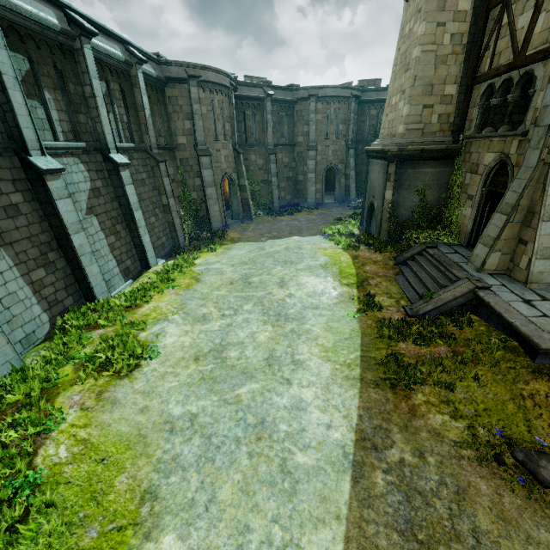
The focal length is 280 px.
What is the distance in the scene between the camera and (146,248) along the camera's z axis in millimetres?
13266

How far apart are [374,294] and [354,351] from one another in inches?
129

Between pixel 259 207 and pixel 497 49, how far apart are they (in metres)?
18.1

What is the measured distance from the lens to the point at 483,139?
10953 millimetres

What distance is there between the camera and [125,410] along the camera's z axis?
6188 millimetres

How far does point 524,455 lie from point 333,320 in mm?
5314

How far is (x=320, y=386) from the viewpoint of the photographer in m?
6.79

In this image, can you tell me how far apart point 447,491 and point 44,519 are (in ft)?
21.8

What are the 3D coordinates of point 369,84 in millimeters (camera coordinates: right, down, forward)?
(9913, -20052, 28969)

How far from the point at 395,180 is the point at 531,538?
12.7m

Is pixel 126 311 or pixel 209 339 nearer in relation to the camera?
pixel 209 339

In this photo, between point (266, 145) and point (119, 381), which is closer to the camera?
point (119, 381)

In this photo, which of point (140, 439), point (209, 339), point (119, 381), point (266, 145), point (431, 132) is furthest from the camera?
point (266, 145)

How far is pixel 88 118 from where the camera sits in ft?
35.6

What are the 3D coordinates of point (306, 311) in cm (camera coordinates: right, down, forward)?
(112, 131, 985)

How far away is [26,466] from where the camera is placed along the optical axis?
4.96 m

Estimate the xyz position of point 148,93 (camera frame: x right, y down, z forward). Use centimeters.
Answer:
(-693, -994, 1504)

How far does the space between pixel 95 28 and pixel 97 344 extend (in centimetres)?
1259

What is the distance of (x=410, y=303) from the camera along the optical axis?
33.1 ft

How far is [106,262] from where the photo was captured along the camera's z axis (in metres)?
11.3

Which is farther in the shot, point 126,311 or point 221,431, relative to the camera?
point 126,311

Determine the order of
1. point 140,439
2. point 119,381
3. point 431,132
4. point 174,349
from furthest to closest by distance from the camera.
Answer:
point 431,132
point 174,349
point 119,381
point 140,439

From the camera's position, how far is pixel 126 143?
42.5 feet
